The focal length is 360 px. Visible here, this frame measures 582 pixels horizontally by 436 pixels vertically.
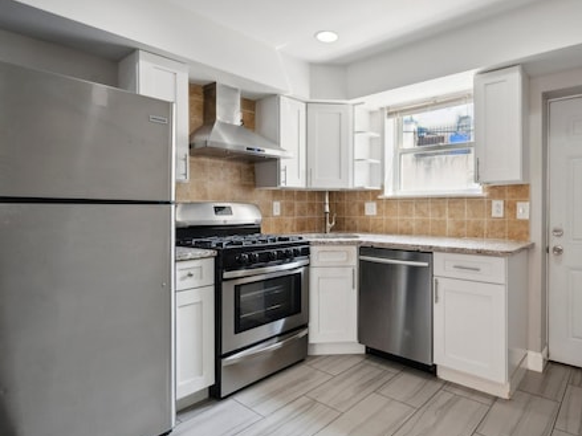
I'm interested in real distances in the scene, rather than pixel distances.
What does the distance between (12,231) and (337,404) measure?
1816 mm

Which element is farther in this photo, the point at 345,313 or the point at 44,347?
the point at 345,313

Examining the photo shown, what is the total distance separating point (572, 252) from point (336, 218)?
214 centimetres

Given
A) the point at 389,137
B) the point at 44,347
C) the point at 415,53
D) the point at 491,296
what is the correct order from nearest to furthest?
1. the point at 44,347
2. the point at 491,296
3. the point at 415,53
4. the point at 389,137

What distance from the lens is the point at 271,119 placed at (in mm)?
3201

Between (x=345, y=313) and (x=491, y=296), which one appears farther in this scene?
(x=345, y=313)

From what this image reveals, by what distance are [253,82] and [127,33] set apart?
3.02 feet

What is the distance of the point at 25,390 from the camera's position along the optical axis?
1.56m

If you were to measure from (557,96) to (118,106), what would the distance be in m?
2.82

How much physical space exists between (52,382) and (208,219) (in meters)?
1.46

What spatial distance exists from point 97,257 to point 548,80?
9.75 ft

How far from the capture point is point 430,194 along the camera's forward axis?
10.2 ft

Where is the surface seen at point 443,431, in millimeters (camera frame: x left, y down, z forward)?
(-806, 1119, 1852)

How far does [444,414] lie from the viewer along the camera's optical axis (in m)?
2.01

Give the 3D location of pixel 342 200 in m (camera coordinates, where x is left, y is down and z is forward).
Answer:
(-0.57, -0.19, 3.82)

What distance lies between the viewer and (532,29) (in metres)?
2.06

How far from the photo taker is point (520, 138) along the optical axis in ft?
7.44

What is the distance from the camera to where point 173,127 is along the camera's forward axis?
190cm

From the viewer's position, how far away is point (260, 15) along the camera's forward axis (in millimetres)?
2440

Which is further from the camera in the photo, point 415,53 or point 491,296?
point 415,53

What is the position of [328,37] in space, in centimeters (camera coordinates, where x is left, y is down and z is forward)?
(-29, -136, 269)

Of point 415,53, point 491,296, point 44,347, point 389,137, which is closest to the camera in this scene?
point 44,347

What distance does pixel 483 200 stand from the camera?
107 inches
